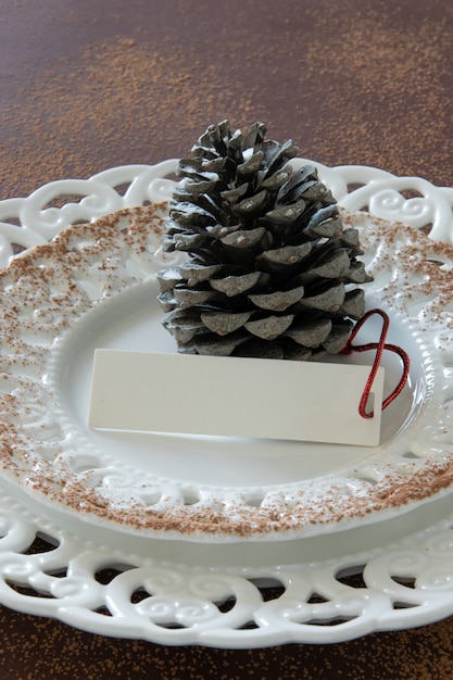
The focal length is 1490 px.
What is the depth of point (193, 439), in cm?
53.5
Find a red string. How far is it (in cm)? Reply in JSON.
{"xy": [377, 360], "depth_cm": 53.8}
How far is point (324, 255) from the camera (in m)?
0.543
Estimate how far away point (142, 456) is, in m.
0.526
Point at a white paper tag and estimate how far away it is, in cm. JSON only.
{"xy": [234, 398], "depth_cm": 53.6}
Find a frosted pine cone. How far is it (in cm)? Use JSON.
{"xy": [258, 253], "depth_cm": 54.1}
